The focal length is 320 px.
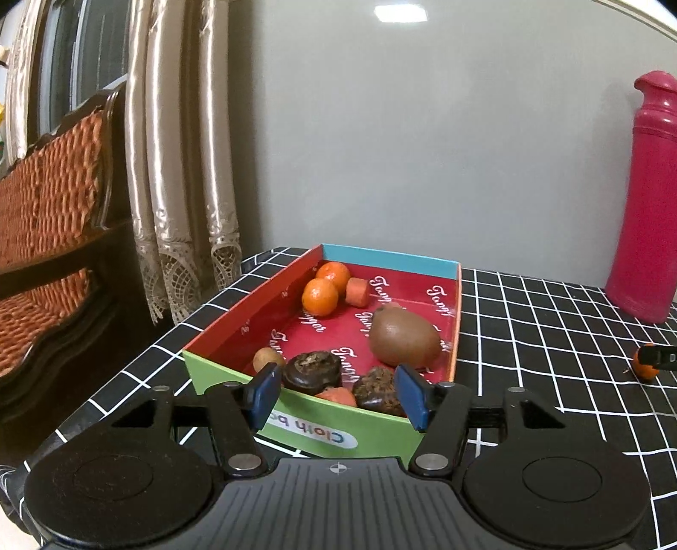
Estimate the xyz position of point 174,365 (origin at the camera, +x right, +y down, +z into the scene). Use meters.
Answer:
(-0.152, 0.082, 0.259)

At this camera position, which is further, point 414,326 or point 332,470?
point 414,326

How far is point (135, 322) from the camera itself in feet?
1.972

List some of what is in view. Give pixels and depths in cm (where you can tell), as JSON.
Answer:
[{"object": "shallow colourful cardboard box", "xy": [321, 429], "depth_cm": 16.1}, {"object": "small tan ball", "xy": [267, 359]}, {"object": "brown oval fruit", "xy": [404, 338], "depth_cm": 24.1}, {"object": "dark wooden sofa", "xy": [48, 191]}]

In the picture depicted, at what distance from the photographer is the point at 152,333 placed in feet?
2.101

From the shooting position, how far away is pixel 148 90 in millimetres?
403

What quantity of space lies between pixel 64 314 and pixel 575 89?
122.7cm

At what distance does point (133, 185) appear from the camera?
46.6cm

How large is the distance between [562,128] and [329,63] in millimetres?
400

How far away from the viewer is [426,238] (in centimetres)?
52.0

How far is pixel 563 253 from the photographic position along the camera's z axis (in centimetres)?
43.8

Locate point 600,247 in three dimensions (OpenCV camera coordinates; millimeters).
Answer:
(447, -55, 406)

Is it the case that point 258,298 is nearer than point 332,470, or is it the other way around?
point 332,470

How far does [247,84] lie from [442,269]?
1.644 feet

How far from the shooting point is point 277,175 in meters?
0.575

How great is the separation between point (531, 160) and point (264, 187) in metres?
0.482

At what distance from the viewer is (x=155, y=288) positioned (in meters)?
0.535

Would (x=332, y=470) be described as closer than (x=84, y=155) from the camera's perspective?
Yes
